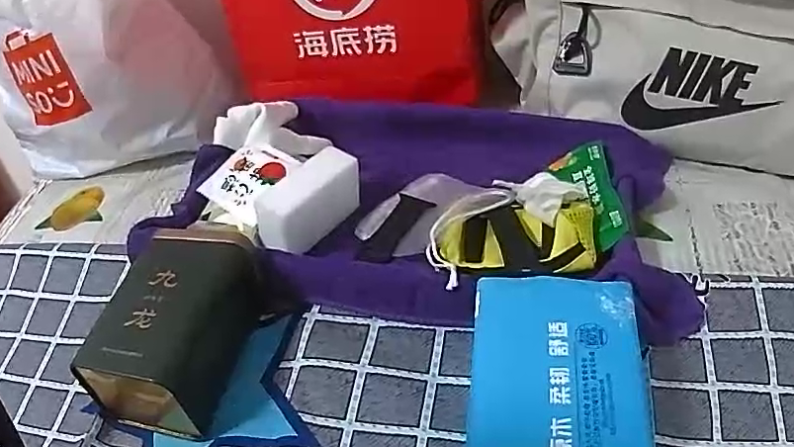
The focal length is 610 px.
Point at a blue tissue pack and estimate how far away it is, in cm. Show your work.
Pixel: (556, 426)
Endpoints: (466, 429), (654, 431)
Span in pixels = sqrt((654 - 466)^2 + (431 - 429)^2) = 188 px
Physical span: about 8.7 cm
Distance from the camera = focal length * physical span / span in pixels = 610 * 8.7 / 188 = 28.2 cm
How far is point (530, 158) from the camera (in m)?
0.502
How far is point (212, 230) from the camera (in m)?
0.383
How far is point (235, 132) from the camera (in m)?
0.469
